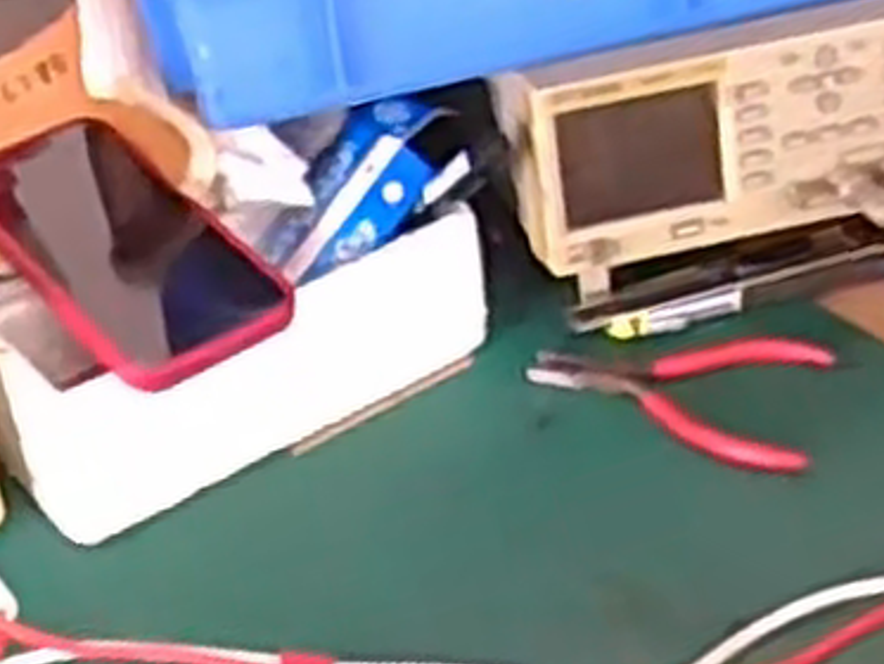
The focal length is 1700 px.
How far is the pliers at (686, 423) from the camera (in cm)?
71.6
